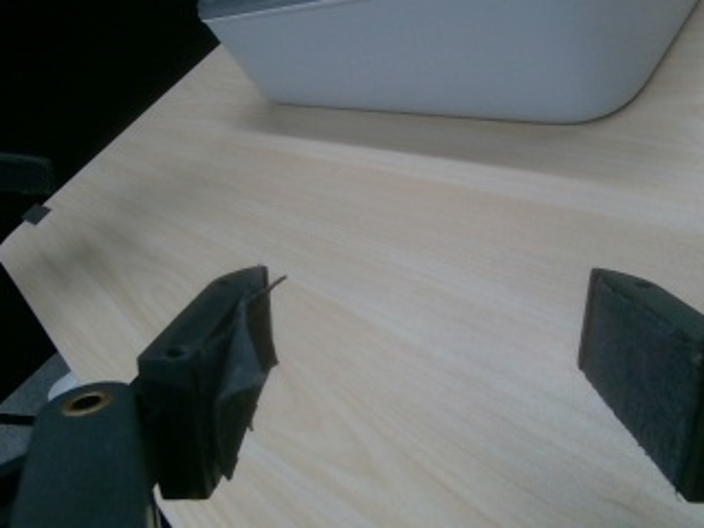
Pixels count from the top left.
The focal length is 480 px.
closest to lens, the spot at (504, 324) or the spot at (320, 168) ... the spot at (504, 324)
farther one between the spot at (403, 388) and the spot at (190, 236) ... the spot at (190, 236)
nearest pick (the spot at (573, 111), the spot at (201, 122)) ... the spot at (573, 111)
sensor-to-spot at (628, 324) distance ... 8.0 cm
